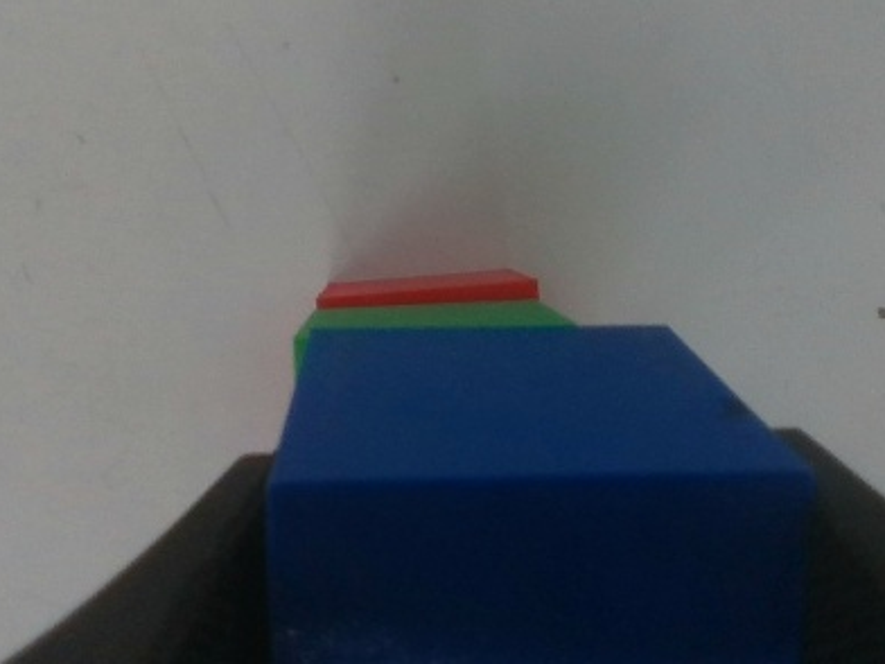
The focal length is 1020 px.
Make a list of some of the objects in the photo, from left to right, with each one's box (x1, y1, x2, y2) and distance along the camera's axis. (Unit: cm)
- green block: [293, 300, 573, 373], 25.6 cm
- red block: [316, 269, 540, 309], 27.0 cm

